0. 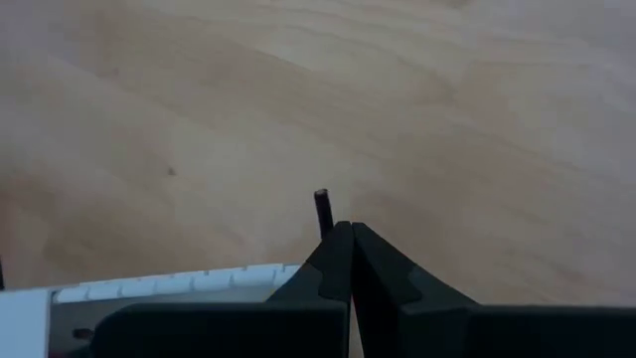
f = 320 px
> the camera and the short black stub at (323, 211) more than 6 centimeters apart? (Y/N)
Y
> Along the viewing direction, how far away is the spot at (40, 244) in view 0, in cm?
Somewhere near 19.9 centimeters.
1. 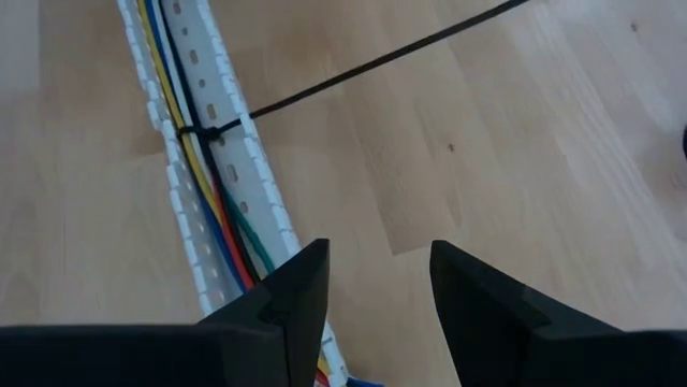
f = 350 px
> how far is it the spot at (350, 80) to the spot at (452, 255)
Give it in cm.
19.9 centimeters or so.
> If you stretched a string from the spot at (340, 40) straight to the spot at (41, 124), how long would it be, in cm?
Around 22.7 centimeters, point to point.
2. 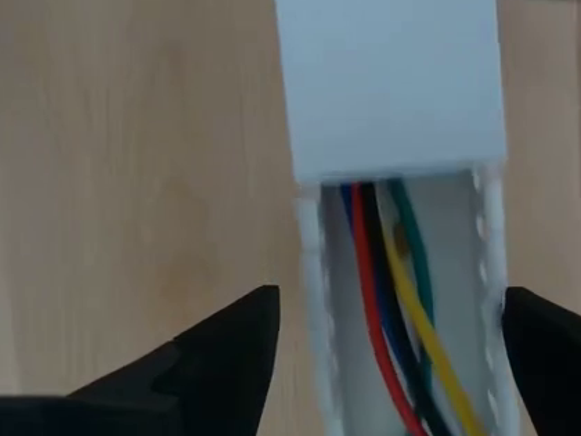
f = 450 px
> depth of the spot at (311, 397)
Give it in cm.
16.3 centimeters or so.
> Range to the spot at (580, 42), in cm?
It's roughly 13.5 centimeters from the lens.
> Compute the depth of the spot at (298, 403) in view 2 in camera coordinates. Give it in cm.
Depth: 16.5 centimeters.
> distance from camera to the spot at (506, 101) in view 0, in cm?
Around 12.5 centimeters.
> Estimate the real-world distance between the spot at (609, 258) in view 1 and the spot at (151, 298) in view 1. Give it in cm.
The distance is about 28.1 centimeters.
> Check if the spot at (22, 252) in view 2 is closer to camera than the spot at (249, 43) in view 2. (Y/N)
N
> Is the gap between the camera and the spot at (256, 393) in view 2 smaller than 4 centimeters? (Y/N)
N
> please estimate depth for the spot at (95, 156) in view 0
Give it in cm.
About 19.2 centimeters from the camera.
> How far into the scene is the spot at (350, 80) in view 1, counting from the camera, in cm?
Approximately 26.0 centimeters.
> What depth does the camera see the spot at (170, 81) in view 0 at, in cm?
Somewhere near 18.1 centimeters.
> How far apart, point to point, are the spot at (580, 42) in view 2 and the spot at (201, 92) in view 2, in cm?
Straight line: 13.1 centimeters.
